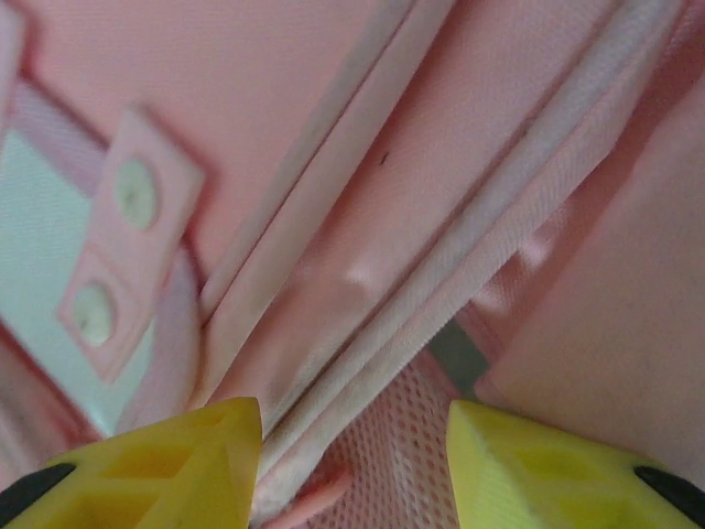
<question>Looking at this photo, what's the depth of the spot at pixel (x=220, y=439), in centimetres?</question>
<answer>From the viewpoint of this photo, the spot at pixel (x=220, y=439) is 7.2 cm away.</answer>
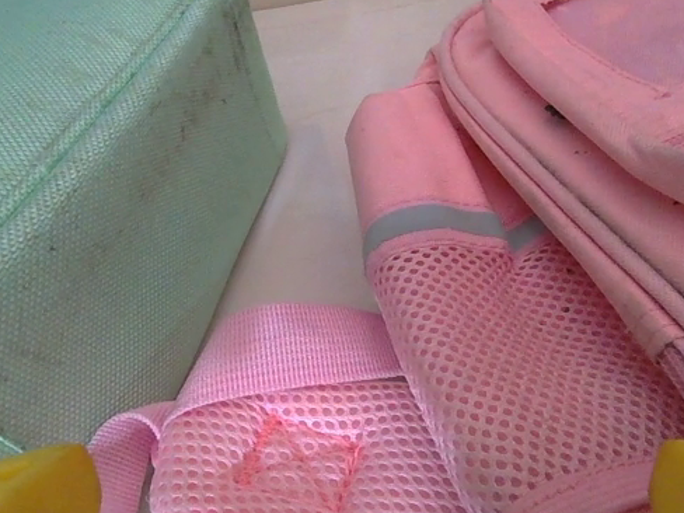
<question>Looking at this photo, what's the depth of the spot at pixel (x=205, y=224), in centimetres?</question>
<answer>From the viewpoint of this photo, the spot at pixel (x=205, y=224) is 19.4 cm away.</answer>
